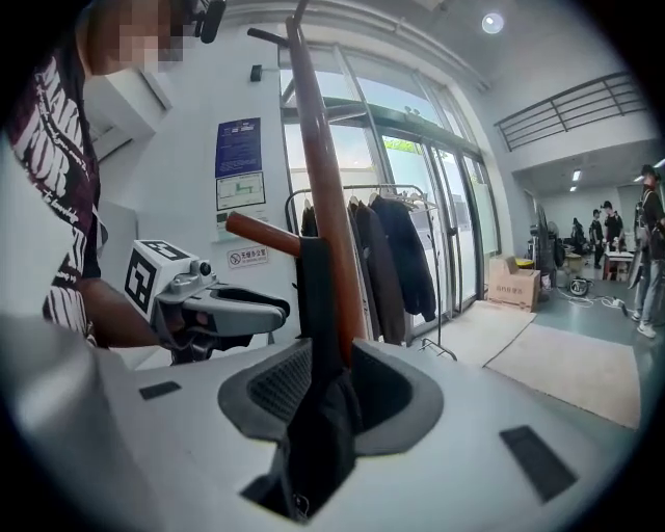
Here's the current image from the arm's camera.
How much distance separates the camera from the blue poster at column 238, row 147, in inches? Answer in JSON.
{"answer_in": 30.4}
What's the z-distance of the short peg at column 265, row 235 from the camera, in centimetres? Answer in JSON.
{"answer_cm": 11.6}
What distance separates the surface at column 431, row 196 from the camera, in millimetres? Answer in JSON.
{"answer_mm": 1610}
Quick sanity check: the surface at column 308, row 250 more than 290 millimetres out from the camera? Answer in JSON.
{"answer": false}
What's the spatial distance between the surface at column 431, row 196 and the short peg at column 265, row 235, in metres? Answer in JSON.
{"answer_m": 2.093}
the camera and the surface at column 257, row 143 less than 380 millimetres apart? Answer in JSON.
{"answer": false}
